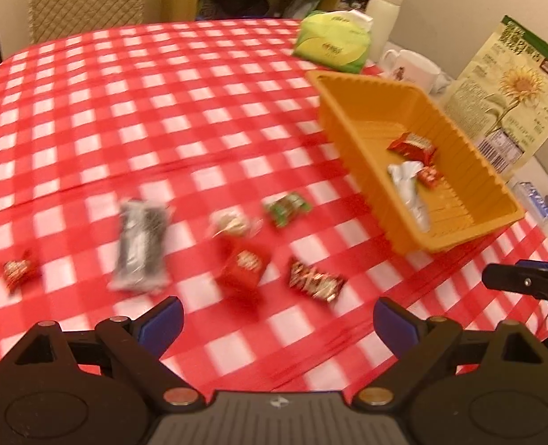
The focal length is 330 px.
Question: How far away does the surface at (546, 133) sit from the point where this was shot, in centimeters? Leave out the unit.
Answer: 39

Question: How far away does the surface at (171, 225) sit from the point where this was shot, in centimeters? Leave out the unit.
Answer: 29

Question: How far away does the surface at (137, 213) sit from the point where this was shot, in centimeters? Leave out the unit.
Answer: 27

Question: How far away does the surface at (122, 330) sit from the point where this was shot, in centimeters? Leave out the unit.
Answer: 9

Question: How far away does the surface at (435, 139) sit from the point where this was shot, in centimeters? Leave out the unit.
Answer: 44

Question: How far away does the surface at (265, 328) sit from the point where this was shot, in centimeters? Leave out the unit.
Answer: 25

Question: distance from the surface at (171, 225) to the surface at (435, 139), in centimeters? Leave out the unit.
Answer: 39

